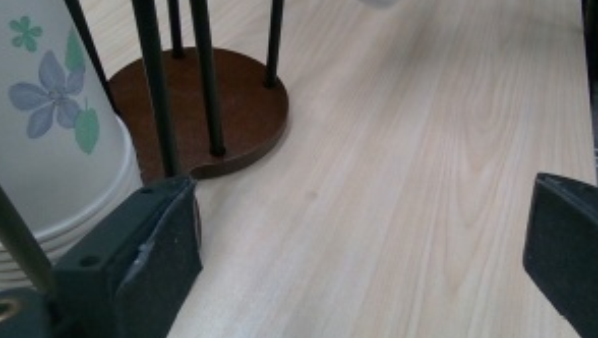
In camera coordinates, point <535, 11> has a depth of 403 millimeters.
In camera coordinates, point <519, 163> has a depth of 260 millimeters.
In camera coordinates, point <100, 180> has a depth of 145 millimeters.
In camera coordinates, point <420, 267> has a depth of 206 millimeters.
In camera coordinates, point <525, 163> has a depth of 260 millimeters.
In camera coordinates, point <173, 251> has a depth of 87 millimeters.
